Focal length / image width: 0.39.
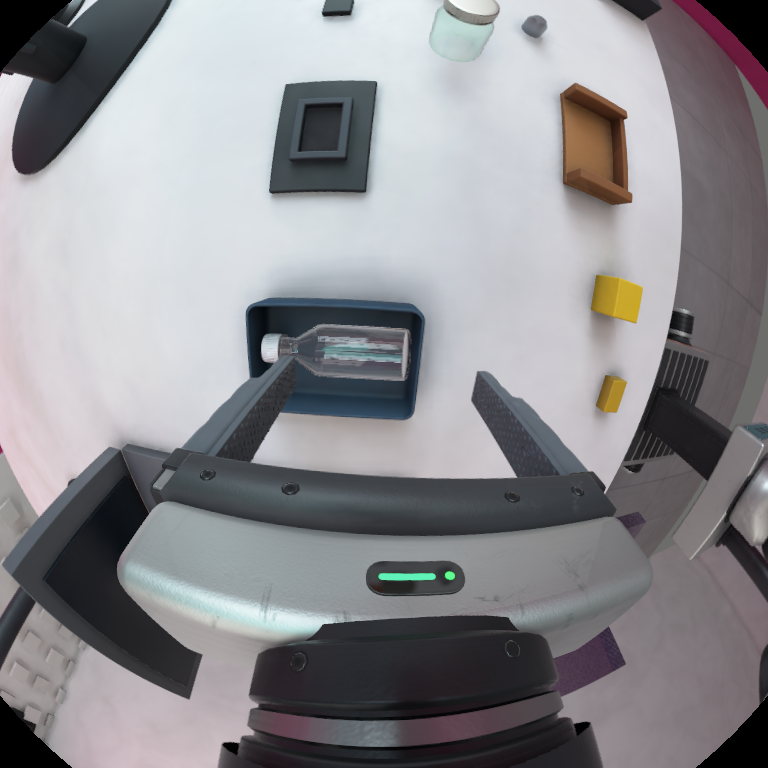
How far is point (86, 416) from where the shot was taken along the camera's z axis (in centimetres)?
31.2

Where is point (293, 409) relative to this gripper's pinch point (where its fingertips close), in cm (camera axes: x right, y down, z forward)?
(-8.5, 2.7, 5.6)

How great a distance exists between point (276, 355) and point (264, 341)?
1.7cm

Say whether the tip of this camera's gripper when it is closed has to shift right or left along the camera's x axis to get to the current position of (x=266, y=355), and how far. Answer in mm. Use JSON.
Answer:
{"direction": "left", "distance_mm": 105}

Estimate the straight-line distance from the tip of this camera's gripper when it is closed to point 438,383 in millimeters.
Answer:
110

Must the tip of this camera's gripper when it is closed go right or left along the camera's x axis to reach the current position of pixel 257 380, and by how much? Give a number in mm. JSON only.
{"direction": "left", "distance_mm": 71}

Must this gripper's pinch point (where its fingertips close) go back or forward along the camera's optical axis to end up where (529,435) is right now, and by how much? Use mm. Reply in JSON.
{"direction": "back", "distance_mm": 82}

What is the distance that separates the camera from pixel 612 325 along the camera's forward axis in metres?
0.280

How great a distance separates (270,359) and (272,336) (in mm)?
21

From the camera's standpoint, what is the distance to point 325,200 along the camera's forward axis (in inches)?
9.14

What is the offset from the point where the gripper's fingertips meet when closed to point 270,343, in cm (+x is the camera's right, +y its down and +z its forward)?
(-10.0, -3.2, 3.7)

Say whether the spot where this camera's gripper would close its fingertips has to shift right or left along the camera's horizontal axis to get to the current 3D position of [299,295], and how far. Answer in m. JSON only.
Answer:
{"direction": "left", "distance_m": 0.081}

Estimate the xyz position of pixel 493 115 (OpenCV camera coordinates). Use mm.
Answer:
(108, -266, 195)

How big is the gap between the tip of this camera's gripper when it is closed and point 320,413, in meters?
0.086

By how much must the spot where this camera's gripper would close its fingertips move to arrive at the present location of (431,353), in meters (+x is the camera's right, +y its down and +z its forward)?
(0.045, -0.027, 0.083)

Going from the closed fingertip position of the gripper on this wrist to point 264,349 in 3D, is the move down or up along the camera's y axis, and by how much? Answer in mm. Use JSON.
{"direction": "up", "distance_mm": 27}

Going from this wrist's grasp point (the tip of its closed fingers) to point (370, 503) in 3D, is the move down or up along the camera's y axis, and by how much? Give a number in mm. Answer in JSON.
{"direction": "down", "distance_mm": 32}

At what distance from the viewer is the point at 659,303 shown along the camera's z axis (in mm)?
267

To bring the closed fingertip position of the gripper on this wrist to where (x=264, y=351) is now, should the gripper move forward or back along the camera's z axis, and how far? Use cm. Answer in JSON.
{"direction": "forward", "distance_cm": 3.8}
